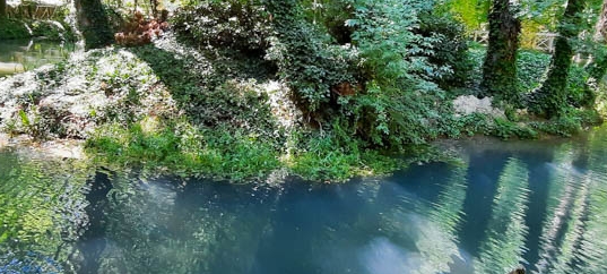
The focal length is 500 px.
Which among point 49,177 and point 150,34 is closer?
point 49,177

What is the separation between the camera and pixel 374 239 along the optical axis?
5.28m

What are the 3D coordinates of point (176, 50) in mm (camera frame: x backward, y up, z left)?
(-9127, 1601, 2350)

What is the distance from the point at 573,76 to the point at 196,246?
36.4 feet

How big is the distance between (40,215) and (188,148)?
239cm

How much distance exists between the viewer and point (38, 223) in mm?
4984

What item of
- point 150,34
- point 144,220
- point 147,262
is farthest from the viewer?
point 150,34

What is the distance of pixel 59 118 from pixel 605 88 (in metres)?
13.1

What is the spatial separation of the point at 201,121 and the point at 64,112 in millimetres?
2286

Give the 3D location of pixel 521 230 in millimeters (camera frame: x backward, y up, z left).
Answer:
(-5740, -1063, -2484)

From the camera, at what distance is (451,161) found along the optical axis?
8.15 m

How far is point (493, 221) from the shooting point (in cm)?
595

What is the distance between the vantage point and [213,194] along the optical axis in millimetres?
6158

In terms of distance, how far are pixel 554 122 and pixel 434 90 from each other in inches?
121

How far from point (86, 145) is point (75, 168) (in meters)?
0.73

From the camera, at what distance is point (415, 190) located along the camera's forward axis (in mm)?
6739

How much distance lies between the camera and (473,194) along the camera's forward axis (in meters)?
6.78

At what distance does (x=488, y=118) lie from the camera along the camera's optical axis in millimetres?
10049

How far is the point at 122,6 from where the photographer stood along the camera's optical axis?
42.1 ft

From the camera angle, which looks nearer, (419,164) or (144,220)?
(144,220)

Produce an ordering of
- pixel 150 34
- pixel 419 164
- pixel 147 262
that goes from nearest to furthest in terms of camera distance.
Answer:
pixel 147 262 → pixel 419 164 → pixel 150 34

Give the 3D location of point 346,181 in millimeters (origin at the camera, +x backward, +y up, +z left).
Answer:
(-6820, -609, -581)

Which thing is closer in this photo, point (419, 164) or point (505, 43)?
point (419, 164)
